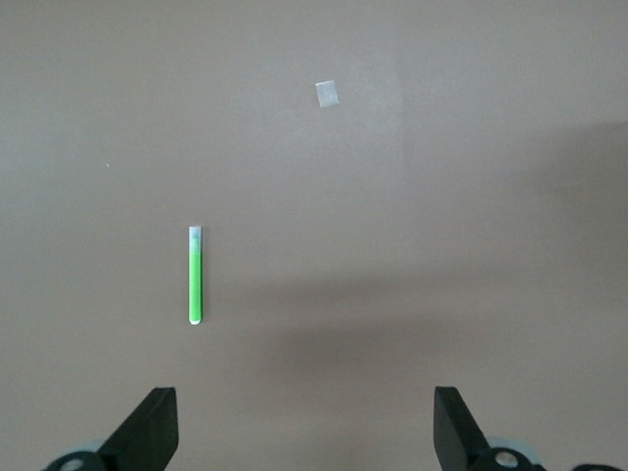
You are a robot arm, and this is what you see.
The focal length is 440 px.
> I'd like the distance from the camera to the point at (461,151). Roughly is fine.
541 mm
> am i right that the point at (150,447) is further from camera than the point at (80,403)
no
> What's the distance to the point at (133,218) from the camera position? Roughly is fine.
593 mm
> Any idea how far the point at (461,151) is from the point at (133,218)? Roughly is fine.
439 mm
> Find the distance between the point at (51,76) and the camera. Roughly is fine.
578 mm
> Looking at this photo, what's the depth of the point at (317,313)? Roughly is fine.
585 mm
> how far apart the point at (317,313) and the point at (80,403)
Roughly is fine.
368 mm
